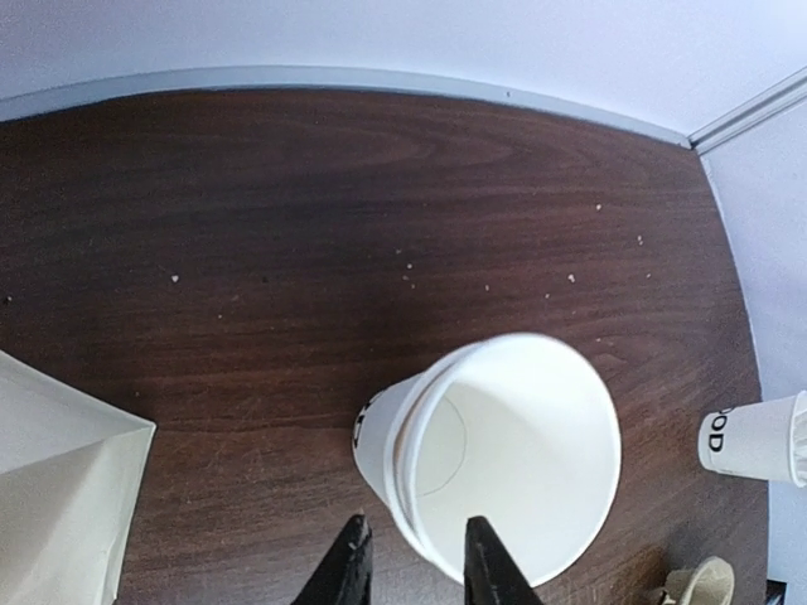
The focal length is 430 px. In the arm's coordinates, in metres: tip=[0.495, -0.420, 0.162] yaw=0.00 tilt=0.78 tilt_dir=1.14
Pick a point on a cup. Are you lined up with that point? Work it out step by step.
Cup: pixel (502, 434)
Where the gripper would land if lowered straight down: (320, 473)
Offset right in the image ≈ 0.080 m
Offset up in the image ≈ 0.024 m
Image right, in the arm's axes = (cos(yaw), sin(yaw)) = (cos(0.00), sin(0.00)) = (1.000, 0.000)
Image up, in the arm's axes = (-sin(yaw), cos(yaw)) = (0.000, 1.000)
Move = offset right × image right + offset up × image up = 0.080 × (1.000, 0.000) + 0.024 × (0.000, 1.000) = (0.080, 0.024) m
New position = tip + move = (0.495, -0.420) + (0.080, 0.024) = (0.575, -0.396) m
Distance to move = √(0.080² + 0.024²) = 0.084 m
Lined up (within 0.02 m)? 0.084 ≥ 0.02, so no
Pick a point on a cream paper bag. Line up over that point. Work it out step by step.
Cream paper bag: pixel (73, 453)
Where the gripper would land if lowered straight down: (320, 473)
Offset right in the image ≈ -0.095 m
Offset up in the image ≈ 0.012 m
Image right, in the arm's axes = (cos(yaw), sin(yaw)) = (cos(0.00), sin(0.00)) = (1.000, 0.000)
Image up, in the arm's axes = (-sin(yaw), cos(yaw)) = (0.000, 1.000)
Move = offset right × image right + offset up × image up = -0.095 × (1.000, 0.000) + 0.012 × (0.000, 1.000) = (-0.095, 0.012) m
New position = tip + move = (0.495, -0.420) + (-0.095, 0.012) = (0.400, -0.408) m
Distance to move = √((-0.095)² + 0.012²) = 0.096 m
Lined up to begin with (within 0.02 m)? 0.096 ≥ 0.02, so no
